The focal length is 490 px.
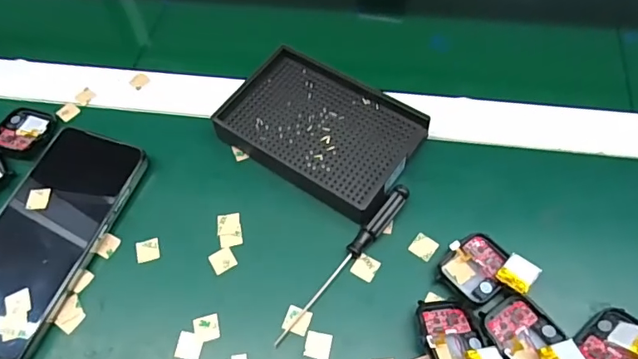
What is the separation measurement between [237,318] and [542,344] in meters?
0.184

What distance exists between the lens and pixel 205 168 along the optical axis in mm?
370

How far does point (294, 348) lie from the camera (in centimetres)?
30.0

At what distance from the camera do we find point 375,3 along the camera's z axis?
1.092 m

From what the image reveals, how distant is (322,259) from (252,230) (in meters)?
0.054

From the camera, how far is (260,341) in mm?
304

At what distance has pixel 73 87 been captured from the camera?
1.366 ft

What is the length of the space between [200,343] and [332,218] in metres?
0.118

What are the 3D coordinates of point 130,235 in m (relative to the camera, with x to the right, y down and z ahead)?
(-0.133, 0.040, 0.346)

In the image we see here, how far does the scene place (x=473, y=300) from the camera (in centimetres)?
29.8

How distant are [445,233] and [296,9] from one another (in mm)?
907

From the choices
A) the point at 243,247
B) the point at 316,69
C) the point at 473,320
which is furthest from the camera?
the point at 316,69

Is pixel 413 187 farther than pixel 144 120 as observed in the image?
No

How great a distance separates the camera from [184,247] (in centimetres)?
33.9

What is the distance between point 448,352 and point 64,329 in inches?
9.45

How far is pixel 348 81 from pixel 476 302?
0.608 ft

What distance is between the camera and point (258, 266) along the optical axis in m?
0.329

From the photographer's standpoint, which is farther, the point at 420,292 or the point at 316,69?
the point at 316,69

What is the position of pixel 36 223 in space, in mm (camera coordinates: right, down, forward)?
(-195, 31, 338)

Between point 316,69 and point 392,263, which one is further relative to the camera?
point 316,69

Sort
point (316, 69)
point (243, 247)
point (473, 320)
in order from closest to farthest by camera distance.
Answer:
point (473, 320) < point (243, 247) < point (316, 69)

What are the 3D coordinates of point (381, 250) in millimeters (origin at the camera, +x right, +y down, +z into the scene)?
(42, 48, 329)

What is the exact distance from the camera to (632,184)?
1.157 feet
